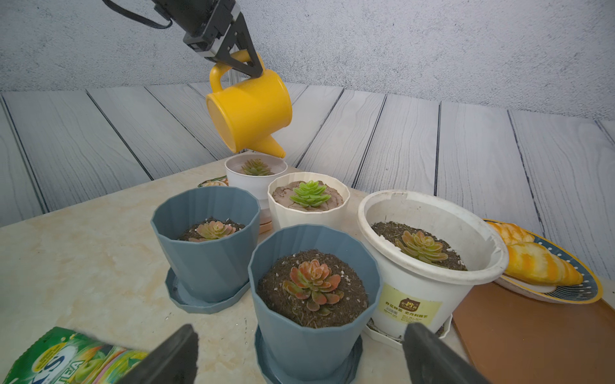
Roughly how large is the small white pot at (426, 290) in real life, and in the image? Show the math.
True size ≈ 13.8 cm
Edges: (379, 266), (506, 248)
Apparent size = √((506 − 379)² + (266 − 248)²) = 128 px
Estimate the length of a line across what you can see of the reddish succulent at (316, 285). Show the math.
True size ≈ 5.9 cm
Edges: (293, 266), (336, 302)
Apparent size = √((336 − 293)² + (302 − 266)²) = 56 px
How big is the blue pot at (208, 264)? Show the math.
True size ≈ 16.1 cm
Edges: (193, 188), (238, 290)
Apparent size = √((238 − 193)² + (290 − 188)²) = 111 px
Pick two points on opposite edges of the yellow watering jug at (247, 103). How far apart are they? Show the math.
True size ≈ 13.6 cm
Edges: (206, 99), (291, 108)
Apparent size = √((291 − 206)² + (108 − 99)²) = 85 px
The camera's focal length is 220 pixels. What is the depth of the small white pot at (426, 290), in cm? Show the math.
Depth = focal length × true size / apparent size = 220 × 13.8 / 128 = 23.7 cm
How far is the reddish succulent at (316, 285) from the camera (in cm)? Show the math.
Depth = focal length × true size / apparent size = 220 × 5.9 / 56 = 23.2 cm
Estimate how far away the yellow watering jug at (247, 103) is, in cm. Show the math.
Depth = focal length × true size / apparent size = 220 × 13.6 / 85 = 35.2 cm
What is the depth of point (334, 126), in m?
0.657
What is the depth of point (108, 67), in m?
0.546
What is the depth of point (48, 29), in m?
0.457
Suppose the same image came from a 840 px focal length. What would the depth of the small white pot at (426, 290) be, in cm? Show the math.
Depth = focal length × true size / apparent size = 840 × 13.8 / 128 = 90.6 cm
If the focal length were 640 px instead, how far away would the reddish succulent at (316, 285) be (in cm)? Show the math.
Depth = focal length × true size / apparent size = 640 × 5.9 / 56 = 67.4 cm
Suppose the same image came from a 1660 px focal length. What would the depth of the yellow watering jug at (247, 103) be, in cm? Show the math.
Depth = focal length × true size / apparent size = 1660 × 13.6 / 85 = 265.6 cm
